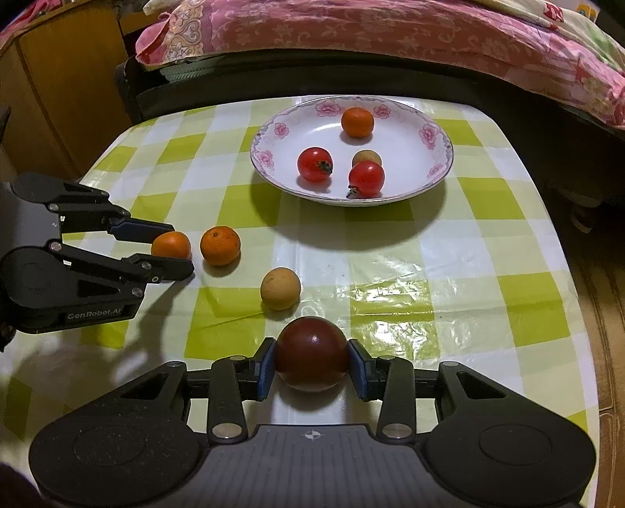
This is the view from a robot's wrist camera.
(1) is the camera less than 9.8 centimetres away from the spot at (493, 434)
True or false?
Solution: true
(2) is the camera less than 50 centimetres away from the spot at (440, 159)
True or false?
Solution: true
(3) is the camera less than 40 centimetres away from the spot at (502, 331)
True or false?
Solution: true
